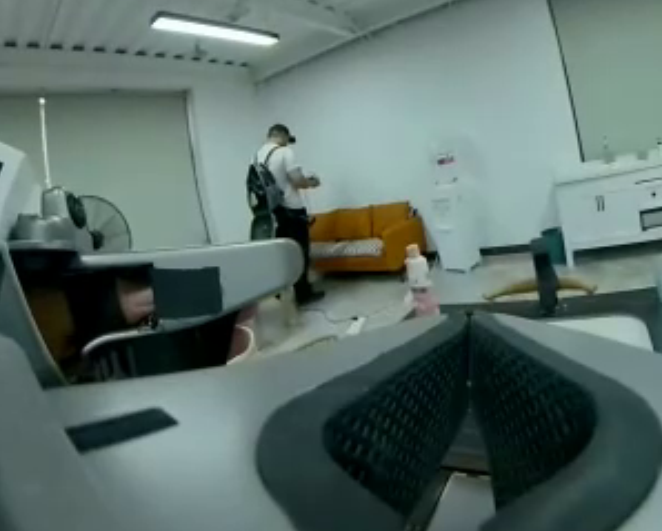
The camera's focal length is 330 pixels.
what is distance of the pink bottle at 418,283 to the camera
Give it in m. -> 0.833 m.
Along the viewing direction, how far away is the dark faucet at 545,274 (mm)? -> 672 mm.
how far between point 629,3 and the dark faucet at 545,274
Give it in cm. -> 305.3 cm.
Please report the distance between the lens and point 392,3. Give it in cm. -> 274.0 cm.
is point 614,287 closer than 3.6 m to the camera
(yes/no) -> Yes.
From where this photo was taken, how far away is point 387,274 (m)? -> 3.601 m.
